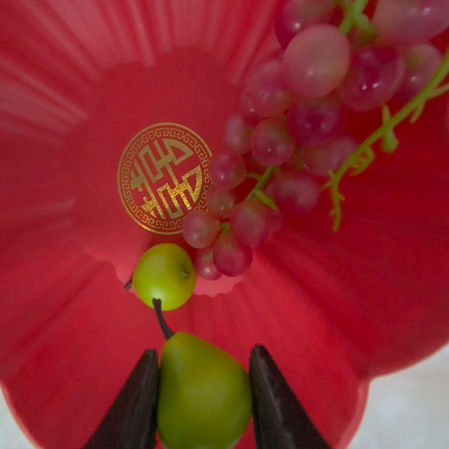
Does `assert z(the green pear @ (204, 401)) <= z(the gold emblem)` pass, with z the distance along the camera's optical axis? yes
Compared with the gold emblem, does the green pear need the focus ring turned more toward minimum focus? yes
